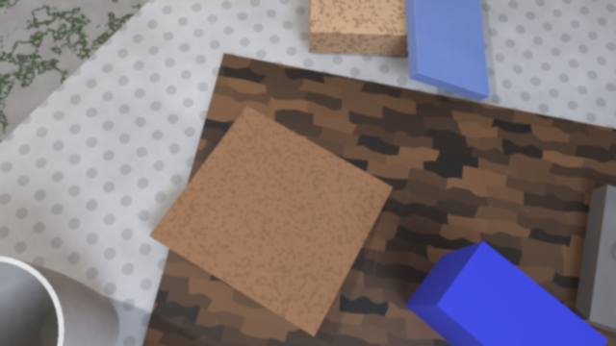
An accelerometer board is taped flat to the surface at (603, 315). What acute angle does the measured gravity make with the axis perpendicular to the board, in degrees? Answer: roughly 0°
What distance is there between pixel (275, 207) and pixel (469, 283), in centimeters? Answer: roughly 14 cm
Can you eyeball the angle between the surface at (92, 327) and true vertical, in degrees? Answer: roughly 6°
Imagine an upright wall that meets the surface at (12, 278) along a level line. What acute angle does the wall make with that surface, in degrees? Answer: roughly 6°
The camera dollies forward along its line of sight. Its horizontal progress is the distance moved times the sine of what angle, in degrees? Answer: roughly 16°
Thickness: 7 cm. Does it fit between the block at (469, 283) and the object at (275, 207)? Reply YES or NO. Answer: NO
